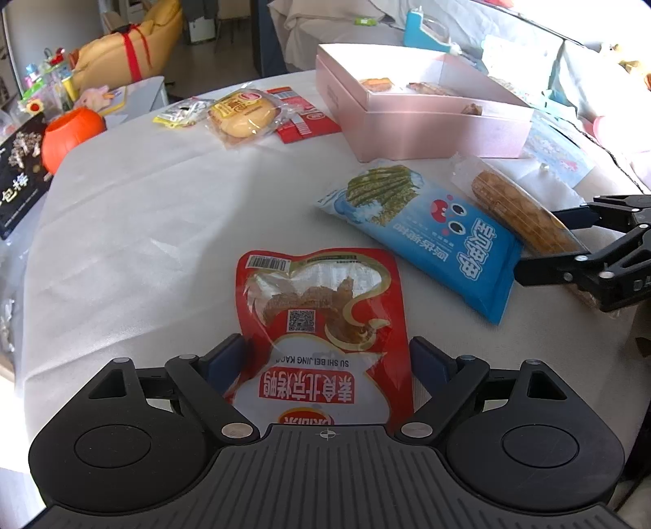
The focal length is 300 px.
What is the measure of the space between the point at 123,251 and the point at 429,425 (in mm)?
225

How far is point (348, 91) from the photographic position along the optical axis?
24.7cm

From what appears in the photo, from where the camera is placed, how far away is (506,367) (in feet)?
0.49

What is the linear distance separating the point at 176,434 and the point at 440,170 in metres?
0.28

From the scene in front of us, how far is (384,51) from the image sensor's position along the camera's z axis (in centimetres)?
33.1

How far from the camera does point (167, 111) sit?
1.001ft

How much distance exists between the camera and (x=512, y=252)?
189 mm

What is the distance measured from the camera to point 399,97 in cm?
21.1

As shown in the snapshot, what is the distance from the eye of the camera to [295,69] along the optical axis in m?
1.43

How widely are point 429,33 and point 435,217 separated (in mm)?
1032

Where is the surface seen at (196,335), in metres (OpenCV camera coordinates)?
(-0.073, 0.037, 0.158)

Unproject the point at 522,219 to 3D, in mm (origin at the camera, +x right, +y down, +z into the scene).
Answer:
(145, -37, 190)

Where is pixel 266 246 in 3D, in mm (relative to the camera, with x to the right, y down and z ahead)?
(-39, -15, 197)

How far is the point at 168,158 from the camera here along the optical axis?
0.860 ft

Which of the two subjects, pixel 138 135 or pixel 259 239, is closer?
pixel 259 239

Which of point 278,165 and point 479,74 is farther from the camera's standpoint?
point 479,74

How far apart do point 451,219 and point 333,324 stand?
0.12m

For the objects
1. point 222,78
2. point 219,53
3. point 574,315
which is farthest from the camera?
point 219,53

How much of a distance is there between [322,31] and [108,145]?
1.22 metres

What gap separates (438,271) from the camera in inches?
6.79

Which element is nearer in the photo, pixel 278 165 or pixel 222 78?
pixel 278 165

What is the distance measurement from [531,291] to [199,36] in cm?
416.4

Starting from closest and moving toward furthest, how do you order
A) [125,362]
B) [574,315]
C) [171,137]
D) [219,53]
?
[125,362], [574,315], [171,137], [219,53]
